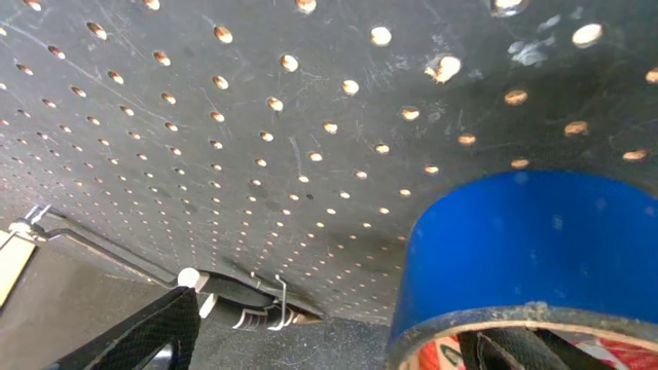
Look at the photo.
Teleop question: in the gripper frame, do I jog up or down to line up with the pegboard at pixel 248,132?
Move up.
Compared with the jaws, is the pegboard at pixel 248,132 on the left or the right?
That's left.
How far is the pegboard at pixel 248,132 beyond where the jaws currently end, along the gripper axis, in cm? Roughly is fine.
5 centimeters or so.
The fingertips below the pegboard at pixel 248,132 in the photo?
Yes.
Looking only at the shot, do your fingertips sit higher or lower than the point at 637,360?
The fingertips are higher in the shot.
